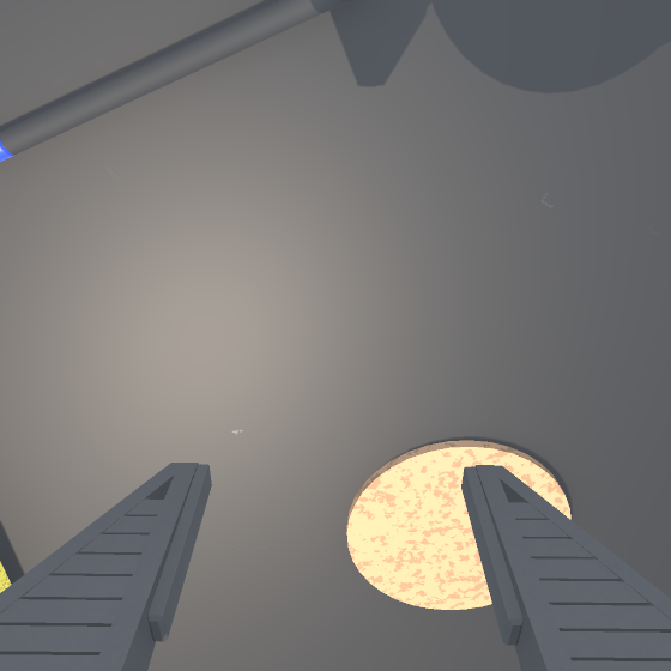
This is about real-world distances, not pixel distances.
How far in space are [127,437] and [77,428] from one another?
0.063 feet

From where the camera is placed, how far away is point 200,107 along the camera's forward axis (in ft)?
0.536

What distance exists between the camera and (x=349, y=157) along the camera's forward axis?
16.9 centimetres

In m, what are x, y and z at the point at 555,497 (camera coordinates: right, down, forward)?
(0.088, 0.065, 0.223)

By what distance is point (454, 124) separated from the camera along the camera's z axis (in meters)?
0.164

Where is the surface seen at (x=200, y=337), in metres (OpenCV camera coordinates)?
(-0.048, 0.001, 0.197)

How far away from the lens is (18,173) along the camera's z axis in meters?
0.173

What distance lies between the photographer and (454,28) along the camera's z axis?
15.3 centimetres

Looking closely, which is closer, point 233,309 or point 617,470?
point 233,309

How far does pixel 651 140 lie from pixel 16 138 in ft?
0.609

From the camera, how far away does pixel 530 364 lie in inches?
7.88

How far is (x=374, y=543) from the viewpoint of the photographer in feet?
0.773

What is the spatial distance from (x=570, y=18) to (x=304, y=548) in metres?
0.215

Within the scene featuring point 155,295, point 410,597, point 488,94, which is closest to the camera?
point 488,94

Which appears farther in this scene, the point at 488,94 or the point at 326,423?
the point at 326,423

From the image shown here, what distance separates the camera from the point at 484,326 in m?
0.194

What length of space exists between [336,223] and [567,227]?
2.89 inches
